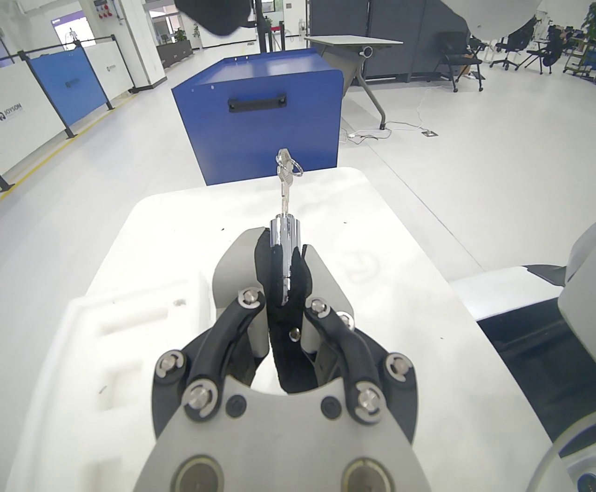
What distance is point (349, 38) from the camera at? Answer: 2093 mm
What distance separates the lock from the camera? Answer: 131 mm
